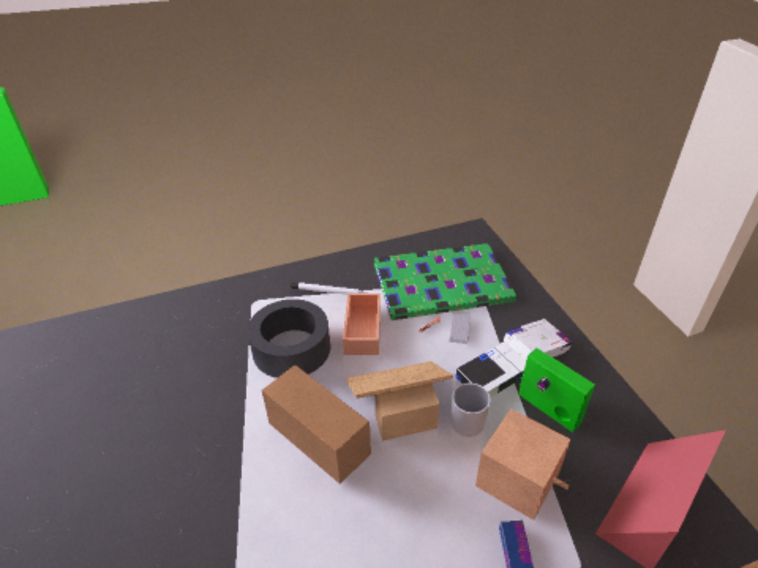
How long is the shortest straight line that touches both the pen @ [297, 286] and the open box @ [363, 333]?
3 cm
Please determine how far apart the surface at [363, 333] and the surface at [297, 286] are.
15 cm
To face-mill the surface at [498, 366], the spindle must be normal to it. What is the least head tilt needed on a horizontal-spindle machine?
90 degrees
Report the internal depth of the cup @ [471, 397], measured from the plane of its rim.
5 cm
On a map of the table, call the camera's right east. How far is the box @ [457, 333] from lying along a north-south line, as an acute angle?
12 degrees
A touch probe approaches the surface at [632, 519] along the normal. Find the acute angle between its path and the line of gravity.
54 degrees
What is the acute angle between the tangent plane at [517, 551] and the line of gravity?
89 degrees
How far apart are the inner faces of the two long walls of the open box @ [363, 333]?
4 cm
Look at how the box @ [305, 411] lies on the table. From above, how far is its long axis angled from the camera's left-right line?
43 degrees
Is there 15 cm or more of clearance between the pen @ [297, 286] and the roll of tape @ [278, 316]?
no
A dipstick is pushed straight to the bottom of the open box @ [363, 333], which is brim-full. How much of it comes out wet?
3 cm
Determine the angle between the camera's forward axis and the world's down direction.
49 degrees
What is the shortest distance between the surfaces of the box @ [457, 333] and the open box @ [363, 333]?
10 cm
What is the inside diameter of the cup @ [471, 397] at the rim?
4 cm
